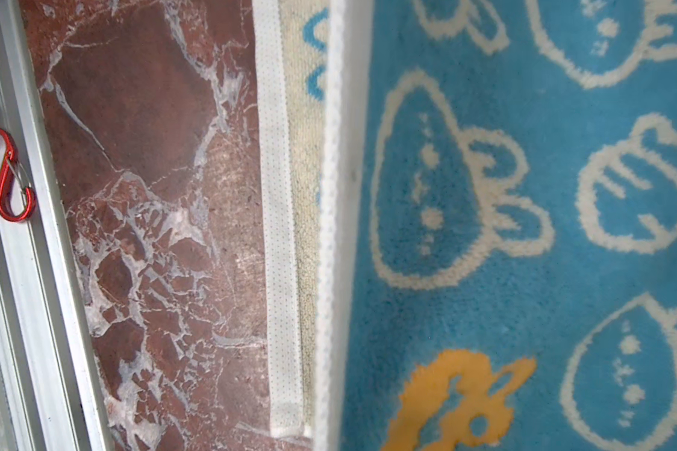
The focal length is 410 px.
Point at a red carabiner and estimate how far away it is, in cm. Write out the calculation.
Location: (6, 177)
Edge pixels: (2, 129), (18, 222)
Apparent size = sqrt((18 - 2)^2 + (222 - 129)^2) = 94 px
True size ≈ 4.9 cm
Depth = focal length * true size / apparent size = 410 * 4.9 / 94 = 21.4 cm
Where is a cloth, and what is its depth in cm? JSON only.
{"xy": [628, 318], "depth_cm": 14.9}
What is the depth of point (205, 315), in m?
0.200
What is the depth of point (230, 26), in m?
0.191
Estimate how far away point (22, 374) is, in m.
0.229
